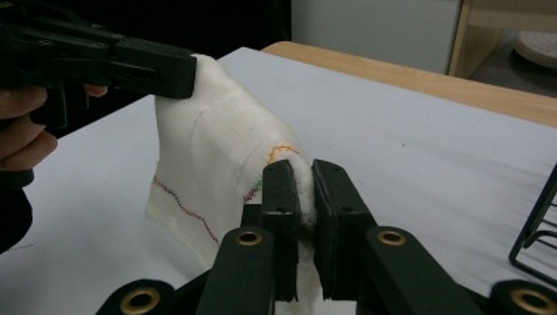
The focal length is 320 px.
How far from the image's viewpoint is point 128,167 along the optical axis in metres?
0.374

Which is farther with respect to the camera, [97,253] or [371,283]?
[97,253]

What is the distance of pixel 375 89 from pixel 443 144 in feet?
0.437

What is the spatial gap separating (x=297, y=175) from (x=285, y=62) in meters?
0.463

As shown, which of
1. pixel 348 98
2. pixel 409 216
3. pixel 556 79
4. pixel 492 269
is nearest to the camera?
pixel 492 269

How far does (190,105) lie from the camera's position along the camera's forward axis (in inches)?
6.86

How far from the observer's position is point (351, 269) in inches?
3.10

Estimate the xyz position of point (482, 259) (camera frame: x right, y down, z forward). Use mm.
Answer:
(146, 73, 229)

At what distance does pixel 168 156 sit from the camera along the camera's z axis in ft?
0.603

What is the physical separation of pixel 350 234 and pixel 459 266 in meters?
0.197

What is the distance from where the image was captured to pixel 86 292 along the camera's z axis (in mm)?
253

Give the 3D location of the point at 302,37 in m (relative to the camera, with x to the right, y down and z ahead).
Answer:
(0.140, -0.689, 1.864)

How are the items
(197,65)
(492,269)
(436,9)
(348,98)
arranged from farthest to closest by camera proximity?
(436,9) > (348,98) > (492,269) > (197,65)

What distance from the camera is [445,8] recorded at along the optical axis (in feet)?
4.199

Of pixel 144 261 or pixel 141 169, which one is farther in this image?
pixel 141 169

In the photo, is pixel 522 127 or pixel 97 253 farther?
pixel 522 127

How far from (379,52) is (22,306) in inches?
64.10

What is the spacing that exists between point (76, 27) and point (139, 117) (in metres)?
0.301

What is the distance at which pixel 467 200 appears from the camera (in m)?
0.271

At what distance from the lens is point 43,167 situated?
0.398 m

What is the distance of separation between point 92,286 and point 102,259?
25 millimetres

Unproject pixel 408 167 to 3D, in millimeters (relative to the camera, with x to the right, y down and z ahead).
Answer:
(124, 10, 310)

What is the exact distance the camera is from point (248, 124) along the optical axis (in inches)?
5.78
